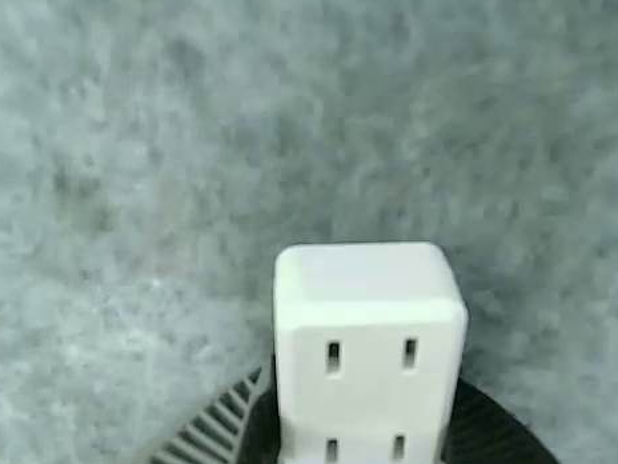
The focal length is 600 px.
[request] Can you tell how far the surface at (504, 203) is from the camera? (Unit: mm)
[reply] 96
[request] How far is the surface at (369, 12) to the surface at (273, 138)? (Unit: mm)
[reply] 23
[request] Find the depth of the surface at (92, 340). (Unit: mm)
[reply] 113
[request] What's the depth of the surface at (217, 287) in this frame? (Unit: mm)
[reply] 106
